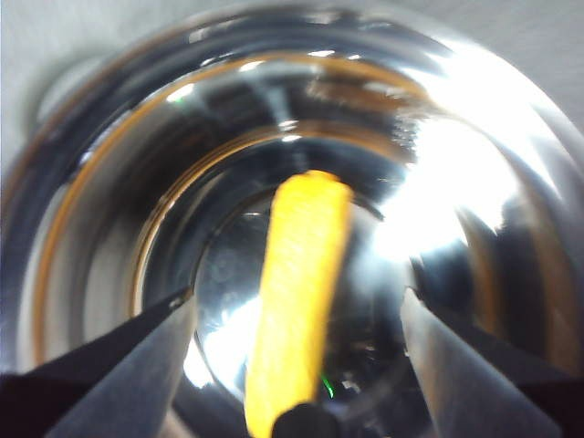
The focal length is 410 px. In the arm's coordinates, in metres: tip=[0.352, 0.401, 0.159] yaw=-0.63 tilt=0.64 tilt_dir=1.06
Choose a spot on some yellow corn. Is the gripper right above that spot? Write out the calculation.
Yellow corn: pixel (300, 274)
Spot straight below the gripper: (309, 306)
Error right in the picture ≈ -0.005 m
Error up in the picture ≈ 0.015 m
Picture right, in the arm's axes = (cos(yaw), sin(yaw)) = (cos(-0.63), sin(-0.63)) = (0.808, -0.589)
Picture up, in the arm's axes = (-sin(yaw), cos(yaw)) = (0.589, 0.808)
Move = error right * picture right + error up * picture up = -0.005 * (0.808, -0.589) + 0.015 * (0.589, 0.808) = (0.005, 0.015) m
Target = tip + move = (0.352, 0.401) + (0.005, 0.015) = (0.357, 0.416) m
Length of the move = sqrt(0.005^2 + 0.015^2) = 0.016 m
Lined up (within 0.02 m)? 0.016 < 0.02, so yes
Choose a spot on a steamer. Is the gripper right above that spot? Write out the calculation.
Steamer: pixel (109, 182)
Spot straight below the gripper: (309, 306)
Error right in the picture ≈ -0.094 m
Error up in the picture ≈ 0.056 m
Picture right, in the arm's axes = (cos(yaw), sin(yaw)) = (cos(-0.63), sin(-0.63)) = (0.808, -0.589)
Picture up, in the arm's axes = (-sin(yaw), cos(yaw)) = (0.589, 0.808)
Move = error right * picture right + error up * picture up = -0.094 * (0.808, -0.589) + 0.056 * (0.589, 0.808) = (-0.043, 0.101) m
Target = tip + move = (0.352, 0.401) + (-0.043, 0.101) = (0.309, 0.502) m
Length of the move = sqrt((-0.043)^2 + 0.101^2) = 0.110 m
Lined up (within 0.02 m)? 0.110 >= 0.02, so no
